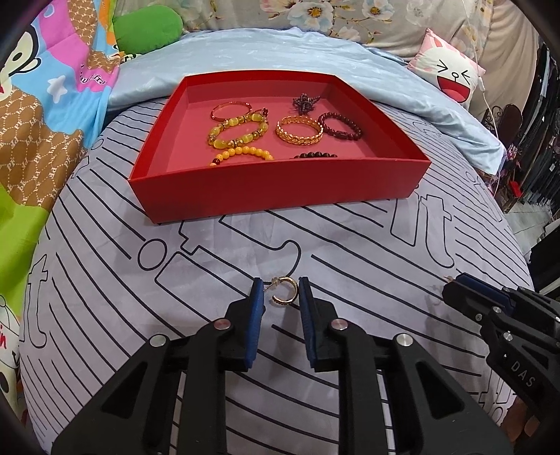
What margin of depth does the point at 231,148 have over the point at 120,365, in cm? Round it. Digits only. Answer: 11
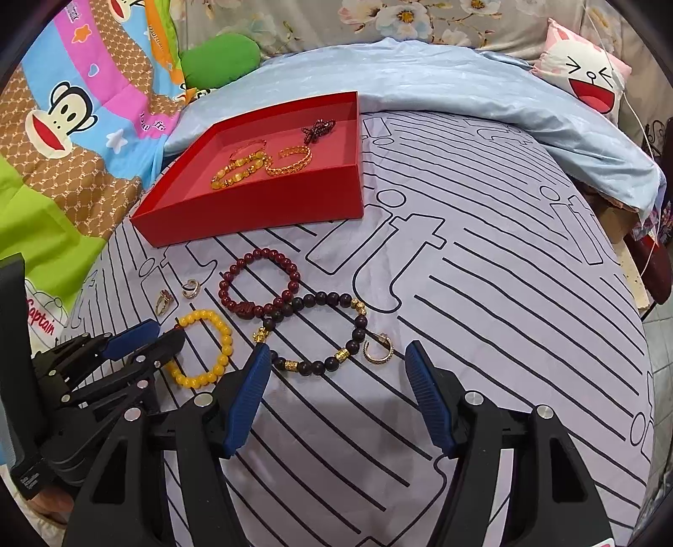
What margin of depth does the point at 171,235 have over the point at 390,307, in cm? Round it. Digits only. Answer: 7
